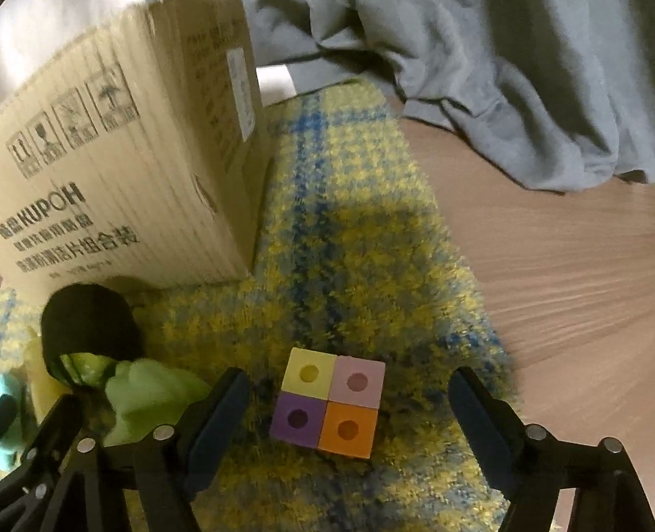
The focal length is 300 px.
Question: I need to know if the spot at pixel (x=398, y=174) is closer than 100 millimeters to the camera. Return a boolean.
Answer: False

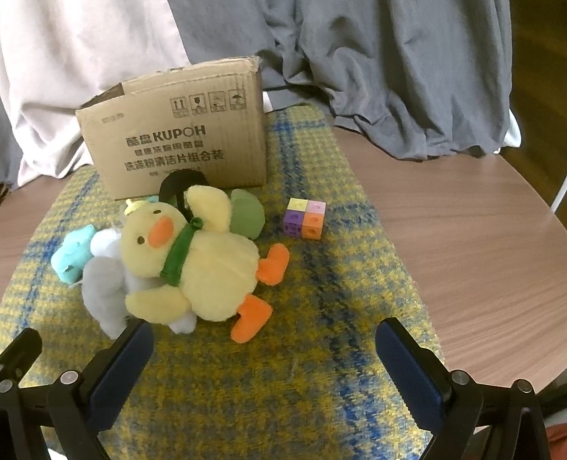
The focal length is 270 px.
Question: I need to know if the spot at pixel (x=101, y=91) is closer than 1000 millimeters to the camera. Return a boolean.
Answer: True

